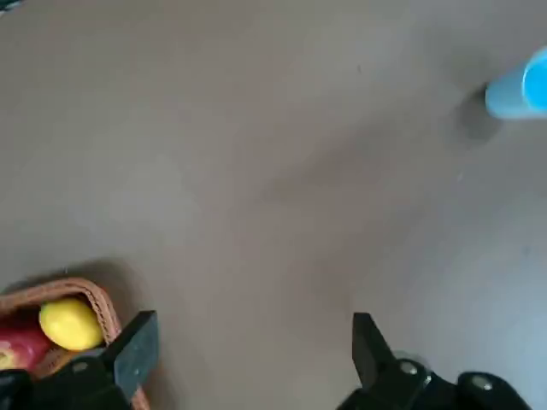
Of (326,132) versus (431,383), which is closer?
(431,383)

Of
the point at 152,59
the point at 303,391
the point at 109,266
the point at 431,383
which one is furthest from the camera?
the point at 303,391

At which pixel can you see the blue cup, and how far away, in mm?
(520, 85), 415 mm

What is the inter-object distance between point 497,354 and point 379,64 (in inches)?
20.42

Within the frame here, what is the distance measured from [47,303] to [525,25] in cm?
77.7

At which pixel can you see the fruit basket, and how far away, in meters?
(101, 301), 0.436 meters

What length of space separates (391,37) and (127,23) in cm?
36.4

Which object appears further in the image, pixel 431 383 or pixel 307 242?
pixel 307 242

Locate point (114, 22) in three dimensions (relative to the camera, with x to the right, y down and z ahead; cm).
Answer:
(-21.3, -24.9, 43.7)

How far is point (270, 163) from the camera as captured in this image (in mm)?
482

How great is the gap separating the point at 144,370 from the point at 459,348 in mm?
584

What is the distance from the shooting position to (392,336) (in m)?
0.54

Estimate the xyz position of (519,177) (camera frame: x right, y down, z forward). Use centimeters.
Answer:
(38.4, -5.1, 51.6)

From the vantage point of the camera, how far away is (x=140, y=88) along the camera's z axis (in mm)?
452

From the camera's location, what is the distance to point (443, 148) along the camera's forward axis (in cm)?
49.9

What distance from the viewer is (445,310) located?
541mm

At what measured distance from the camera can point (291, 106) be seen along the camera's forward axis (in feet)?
1.55

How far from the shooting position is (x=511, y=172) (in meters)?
0.51

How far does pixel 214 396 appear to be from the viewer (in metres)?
0.53
